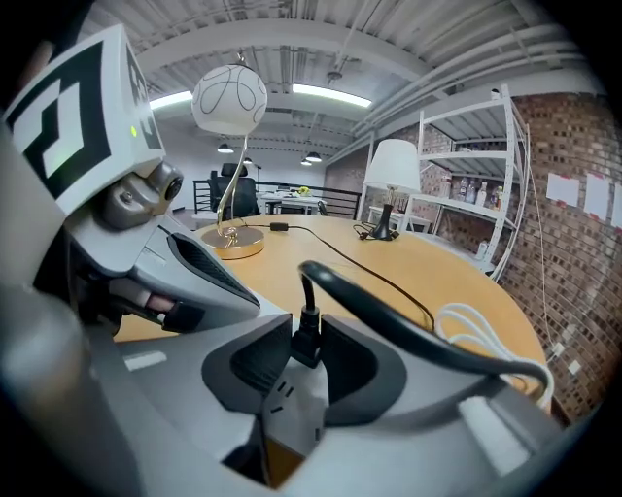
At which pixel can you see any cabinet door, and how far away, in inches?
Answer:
I can't find the cabinet door in this picture.
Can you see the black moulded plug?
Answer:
Yes
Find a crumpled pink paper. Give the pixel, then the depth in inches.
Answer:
I can't see the crumpled pink paper here.
